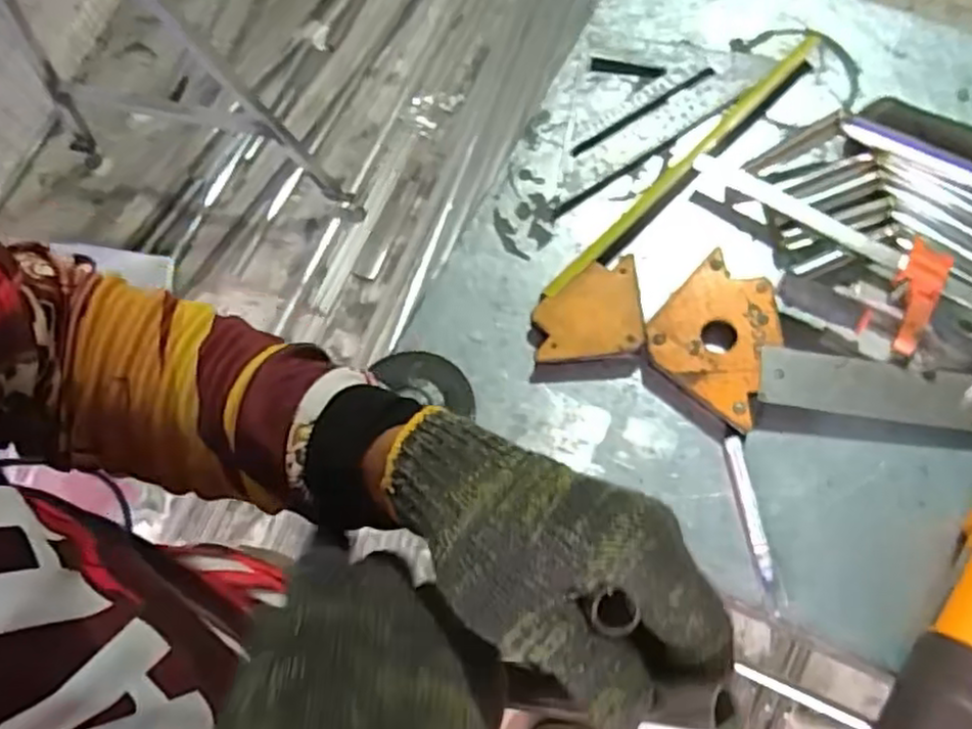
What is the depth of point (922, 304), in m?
0.528
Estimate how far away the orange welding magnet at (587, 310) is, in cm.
55.9
